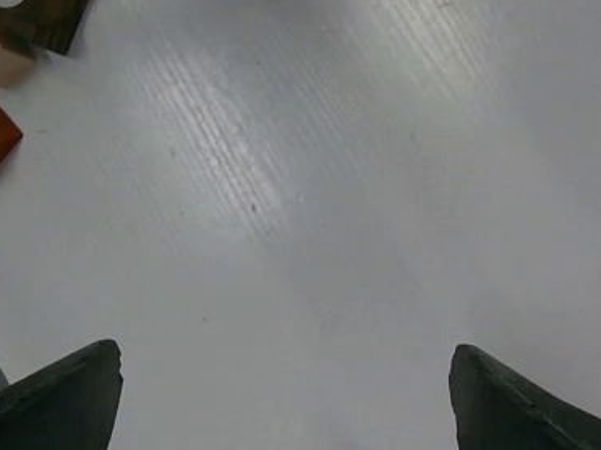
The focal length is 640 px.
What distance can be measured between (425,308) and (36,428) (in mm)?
242

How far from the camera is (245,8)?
342 mm

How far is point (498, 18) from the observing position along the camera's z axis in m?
0.308

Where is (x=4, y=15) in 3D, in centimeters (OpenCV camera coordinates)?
(-15.8, -11.1, 34.8)

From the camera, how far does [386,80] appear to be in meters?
0.323

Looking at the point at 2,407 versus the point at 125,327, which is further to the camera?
the point at 125,327

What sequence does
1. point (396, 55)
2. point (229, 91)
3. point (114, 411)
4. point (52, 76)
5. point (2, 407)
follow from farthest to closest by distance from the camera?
point (52, 76) → point (229, 91) → point (396, 55) → point (114, 411) → point (2, 407)

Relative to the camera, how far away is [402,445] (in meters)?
0.323

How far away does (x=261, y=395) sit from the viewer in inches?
13.52

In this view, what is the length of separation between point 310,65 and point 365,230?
89 millimetres

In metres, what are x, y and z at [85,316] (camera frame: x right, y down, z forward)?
(-0.127, 0.054, 0.372)

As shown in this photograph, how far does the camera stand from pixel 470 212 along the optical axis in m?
0.312

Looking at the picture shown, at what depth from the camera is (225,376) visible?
0.349 m

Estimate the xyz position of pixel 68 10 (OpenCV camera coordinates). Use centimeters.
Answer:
(-12.7, -11.7, 35.9)

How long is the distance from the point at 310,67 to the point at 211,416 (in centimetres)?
19.7

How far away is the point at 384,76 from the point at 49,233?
0.213 metres

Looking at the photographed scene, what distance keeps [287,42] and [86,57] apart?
11.8 centimetres

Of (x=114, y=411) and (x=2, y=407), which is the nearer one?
(x=2, y=407)

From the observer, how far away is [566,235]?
0.301 metres

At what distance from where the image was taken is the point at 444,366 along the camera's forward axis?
316mm

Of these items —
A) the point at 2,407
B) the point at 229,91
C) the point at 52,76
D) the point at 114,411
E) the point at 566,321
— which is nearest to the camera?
the point at 2,407

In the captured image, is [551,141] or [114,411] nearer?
[114,411]

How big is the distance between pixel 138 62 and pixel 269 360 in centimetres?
17.9
